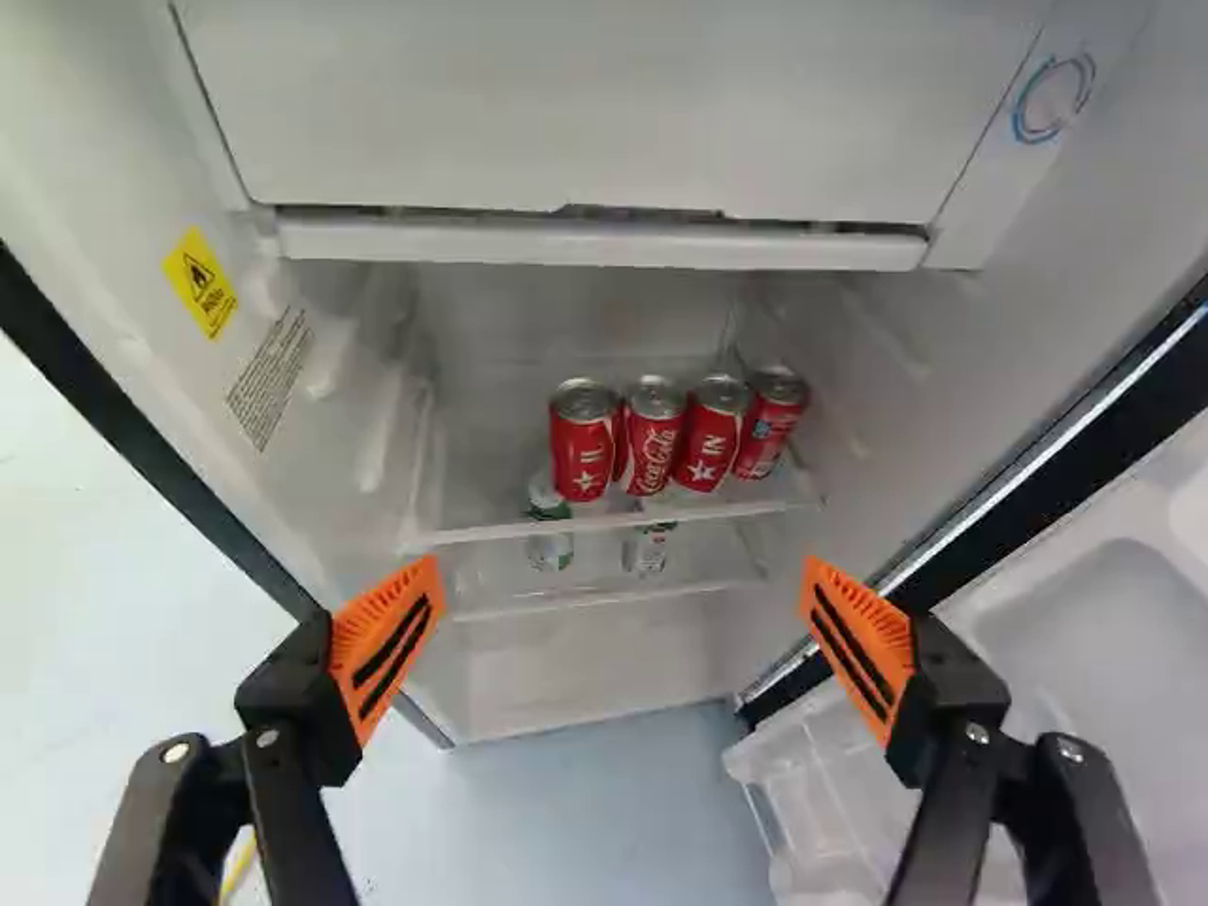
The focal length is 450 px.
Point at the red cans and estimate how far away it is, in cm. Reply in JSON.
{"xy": [652, 436], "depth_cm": 36.8}
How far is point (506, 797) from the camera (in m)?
0.582
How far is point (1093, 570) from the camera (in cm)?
20.0
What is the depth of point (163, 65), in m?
0.141
